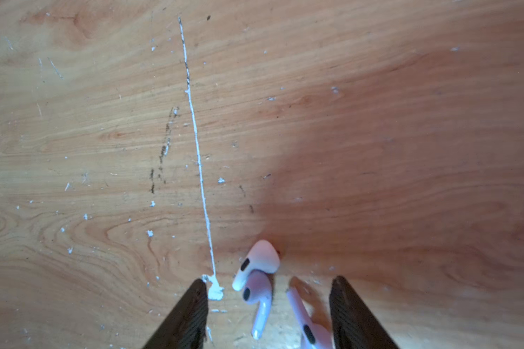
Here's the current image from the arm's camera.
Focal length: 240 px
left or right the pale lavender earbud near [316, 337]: Right
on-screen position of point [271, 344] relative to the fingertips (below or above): Below
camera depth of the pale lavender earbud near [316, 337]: 112 mm
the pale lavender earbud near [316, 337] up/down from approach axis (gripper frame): Down: 36 mm
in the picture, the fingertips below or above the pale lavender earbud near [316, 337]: Above
